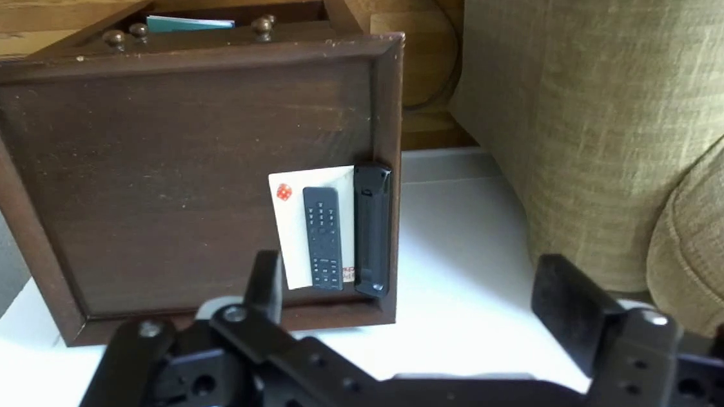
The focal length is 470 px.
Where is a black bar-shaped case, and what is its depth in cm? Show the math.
Location: (372, 230)
Edges: (354, 229), (390, 229)
Size in pixels = 390 - 354 = 36 px
Actual size ≈ 4.6 cm
Distance from the camera = focal length * actual size / size in pixels = 470 * 4.6 / 36 = 60.1 cm
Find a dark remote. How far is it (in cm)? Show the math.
Location: (322, 235)
Edges: (307, 239), (339, 237)
Size in pixels = sqrt((339 - 307)^2 + (239 - 237)^2) = 32 px
Actual size ≈ 4.3 cm
Distance from the camera = focal length * actual size / size in pixels = 470 * 4.3 / 32 = 63.2 cm
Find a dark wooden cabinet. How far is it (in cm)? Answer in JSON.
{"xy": [144, 191], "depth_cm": 62.2}
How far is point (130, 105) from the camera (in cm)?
56.1
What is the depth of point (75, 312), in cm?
70.3
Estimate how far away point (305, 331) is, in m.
0.720
